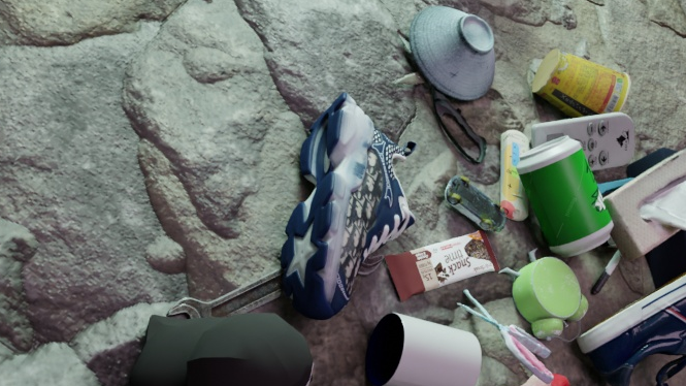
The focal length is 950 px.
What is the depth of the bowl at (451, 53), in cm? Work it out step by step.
Edges: (451, 7), (451, 98)
True size ≈ 11.7 cm
Size in pixels = 98 − 7 = 91 px
Depth = focal length × true size ÷ size in pixels = 950 × 11.7 ÷ 91 = 122.1 cm
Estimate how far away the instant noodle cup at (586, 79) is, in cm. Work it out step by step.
Edges: (535, 72), (624, 104)
True size ≈ 13.3 cm
Size in pixels = √((624 − 535)² + (104 − 72)²) = 95 px
Depth = focal length × true size ÷ size in pixels = 950 × 13.3 ÷ 95 = 133.0 cm
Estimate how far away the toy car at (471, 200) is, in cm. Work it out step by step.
Edges: (448, 182), (502, 230)
True size ≈ 8.9 cm
Size in pixels = √((502 − 448)² + (230 − 182)²) = 72 px
Depth = focal length × true size ÷ size in pixels = 950 × 8.9 ÷ 72 = 117.4 cm
